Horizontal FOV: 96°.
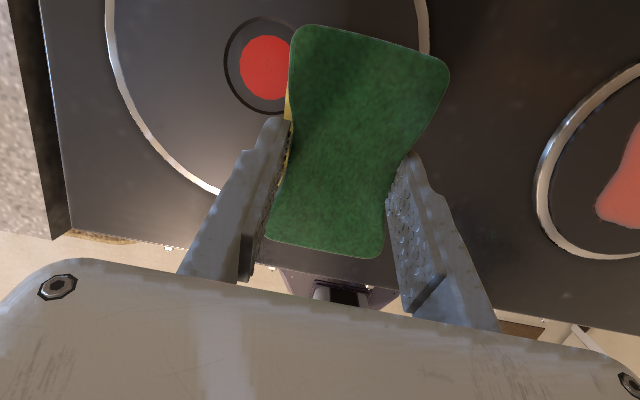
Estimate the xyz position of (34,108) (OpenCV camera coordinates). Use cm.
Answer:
(-19.6, -6.3, 19.6)

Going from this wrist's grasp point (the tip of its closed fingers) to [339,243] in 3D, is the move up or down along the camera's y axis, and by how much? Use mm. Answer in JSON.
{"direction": "down", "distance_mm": 50}

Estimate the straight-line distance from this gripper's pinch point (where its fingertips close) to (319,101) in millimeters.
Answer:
33

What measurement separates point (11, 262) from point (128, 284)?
197.4 cm

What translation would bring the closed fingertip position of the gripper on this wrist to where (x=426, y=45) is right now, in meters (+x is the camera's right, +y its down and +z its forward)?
(0.053, -0.064, 0.027)

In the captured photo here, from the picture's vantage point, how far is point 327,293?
1.049 m

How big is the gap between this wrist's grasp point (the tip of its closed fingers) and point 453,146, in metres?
0.102

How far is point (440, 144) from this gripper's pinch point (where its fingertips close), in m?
0.094

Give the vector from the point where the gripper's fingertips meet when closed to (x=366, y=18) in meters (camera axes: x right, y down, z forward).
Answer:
(0.016, -0.074, 0.018)

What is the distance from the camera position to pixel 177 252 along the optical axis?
1.340 m

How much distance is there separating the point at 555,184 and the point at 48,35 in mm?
343

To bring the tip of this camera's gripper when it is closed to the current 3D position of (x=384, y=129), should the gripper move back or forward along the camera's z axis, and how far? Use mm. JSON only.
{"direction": "back", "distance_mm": 24}

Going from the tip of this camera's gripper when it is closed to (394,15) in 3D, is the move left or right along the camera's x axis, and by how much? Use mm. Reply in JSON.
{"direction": "right", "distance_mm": 32}

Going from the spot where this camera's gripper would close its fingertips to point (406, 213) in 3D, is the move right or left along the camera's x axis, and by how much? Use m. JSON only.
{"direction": "right", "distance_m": 0.022}

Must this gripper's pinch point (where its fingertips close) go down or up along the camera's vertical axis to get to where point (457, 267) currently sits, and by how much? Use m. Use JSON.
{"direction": "down", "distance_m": 0.047}

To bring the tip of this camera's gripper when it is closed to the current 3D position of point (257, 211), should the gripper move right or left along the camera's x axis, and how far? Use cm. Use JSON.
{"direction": "left", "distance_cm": 2.7}

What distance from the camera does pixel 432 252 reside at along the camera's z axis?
3.27 inches

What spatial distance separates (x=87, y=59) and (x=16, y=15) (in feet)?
0.152

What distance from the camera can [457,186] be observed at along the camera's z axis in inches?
8.39

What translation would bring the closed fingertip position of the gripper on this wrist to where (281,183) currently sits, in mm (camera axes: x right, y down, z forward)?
(-27, 21, -13)
